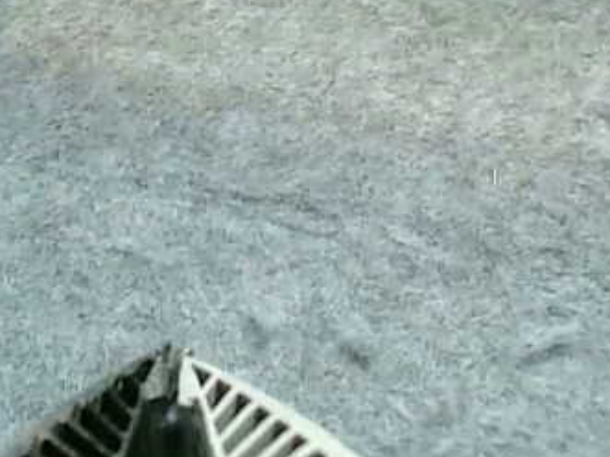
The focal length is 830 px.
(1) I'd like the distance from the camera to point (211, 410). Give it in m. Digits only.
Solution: 0.117
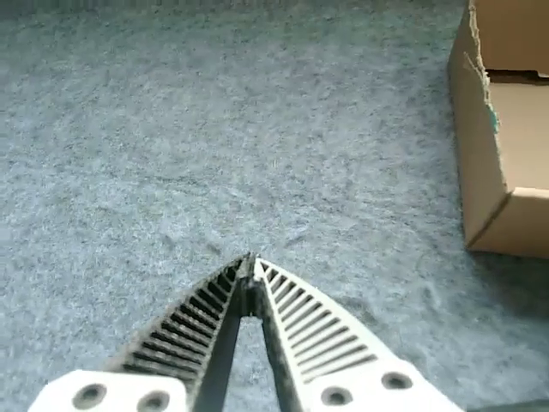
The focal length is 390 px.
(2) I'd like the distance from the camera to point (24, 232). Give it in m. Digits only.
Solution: 0.229
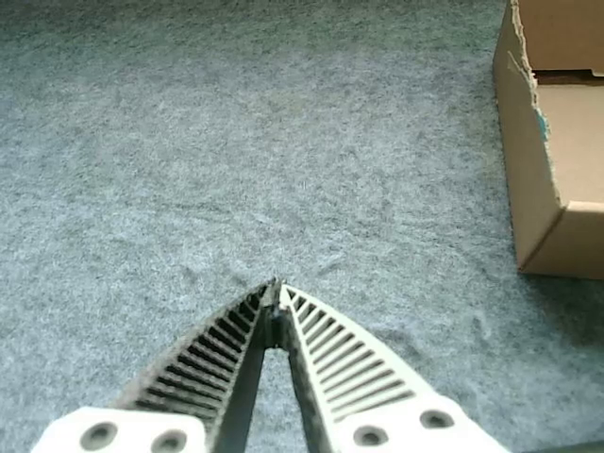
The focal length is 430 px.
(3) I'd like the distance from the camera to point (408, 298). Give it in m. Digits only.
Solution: 0.193
